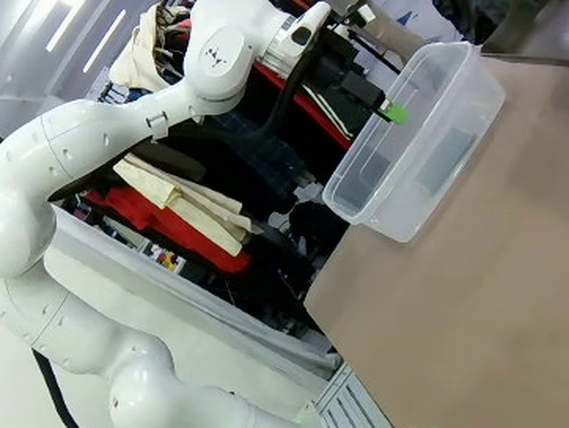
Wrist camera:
1. camera to the surface at x=473, y=315 distance pls
1) 1.835m
2) 0.633m
3) 0.372m
4) 1.078m
2
2. For this image, is the surface at x=241, y=321 less than 4m away from the camera?
1) No
2) Yes
2
3. Between the surface at x=151, y=225 and the surface at x=357, y=265, what's closest to the camera?
1) the surface at x=151, y=225
2) the surface at x=357, y=265
2
4. Which is the more faraway one, the surface at x=205, y=203 or the surface at x=469, y=228?
1) the surface at x=205, y=203
2) the surface at x=469, y=228
1
